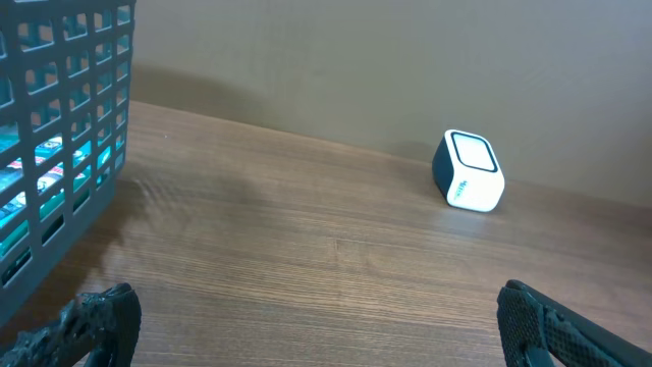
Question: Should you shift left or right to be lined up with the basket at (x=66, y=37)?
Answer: Left.

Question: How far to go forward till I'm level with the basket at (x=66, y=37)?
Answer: 15.7 cm.

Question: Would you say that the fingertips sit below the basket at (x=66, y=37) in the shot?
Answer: Yes.

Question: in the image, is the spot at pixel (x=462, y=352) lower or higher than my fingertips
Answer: Lower.

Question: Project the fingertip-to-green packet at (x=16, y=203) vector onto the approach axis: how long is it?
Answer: 10.8 cm.

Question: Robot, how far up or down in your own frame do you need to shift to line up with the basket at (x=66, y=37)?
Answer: Up 6.5 cm.

